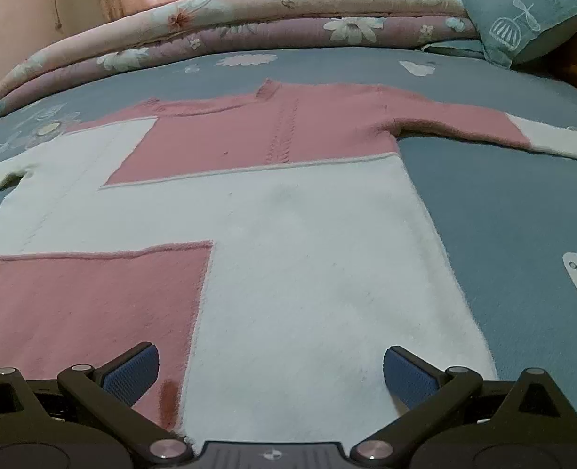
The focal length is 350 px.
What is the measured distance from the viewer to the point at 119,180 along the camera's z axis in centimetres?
31.6

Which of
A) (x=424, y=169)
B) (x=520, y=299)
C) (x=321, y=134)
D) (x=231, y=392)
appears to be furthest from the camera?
(x=321, y=134)

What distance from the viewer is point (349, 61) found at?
0.682 meters

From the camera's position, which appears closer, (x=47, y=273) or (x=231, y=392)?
(x=231, y=392)

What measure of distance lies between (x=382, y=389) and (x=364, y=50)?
34.72 inches

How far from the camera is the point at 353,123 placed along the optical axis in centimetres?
35.5

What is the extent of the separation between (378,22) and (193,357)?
99.2 cm

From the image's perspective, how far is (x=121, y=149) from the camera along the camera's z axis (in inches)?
14.94

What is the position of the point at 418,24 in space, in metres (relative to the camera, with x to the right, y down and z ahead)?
(0.370, -0.601, 0.818)

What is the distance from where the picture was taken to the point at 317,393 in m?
0.139

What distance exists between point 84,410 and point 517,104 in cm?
64.0

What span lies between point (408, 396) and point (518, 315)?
4.16 inches

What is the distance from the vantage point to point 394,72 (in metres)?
0.581

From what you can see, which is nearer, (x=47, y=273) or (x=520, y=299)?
(x=520, y=299)

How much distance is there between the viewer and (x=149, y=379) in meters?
0.113

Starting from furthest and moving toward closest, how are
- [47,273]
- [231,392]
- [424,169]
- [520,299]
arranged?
[424,169], [47,273], [520,299], [231,392]

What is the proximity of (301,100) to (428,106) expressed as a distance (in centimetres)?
16.6

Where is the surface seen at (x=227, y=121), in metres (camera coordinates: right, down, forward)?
(-0.073, -0.138, 0.409)

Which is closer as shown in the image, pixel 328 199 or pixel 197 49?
pixel 328 199

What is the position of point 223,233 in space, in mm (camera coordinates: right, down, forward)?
(-43, -1, 229)

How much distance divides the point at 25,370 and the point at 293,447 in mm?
185

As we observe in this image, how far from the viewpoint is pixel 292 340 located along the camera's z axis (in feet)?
0.531

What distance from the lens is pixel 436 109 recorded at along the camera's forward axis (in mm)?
396
